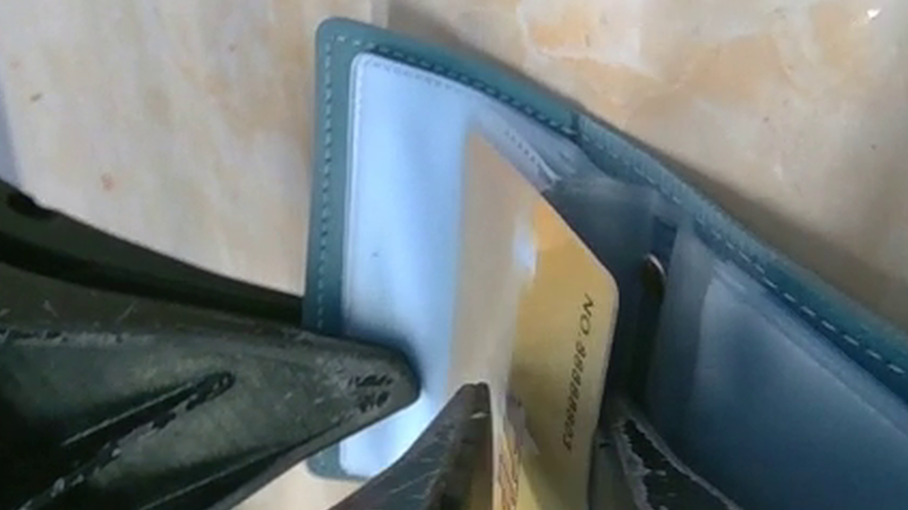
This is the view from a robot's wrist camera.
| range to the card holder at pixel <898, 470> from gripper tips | 6.2 centimetres |
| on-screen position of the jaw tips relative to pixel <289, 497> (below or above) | above |
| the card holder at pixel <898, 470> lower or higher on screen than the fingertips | lower |
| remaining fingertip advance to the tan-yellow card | 0.5 centimetres |
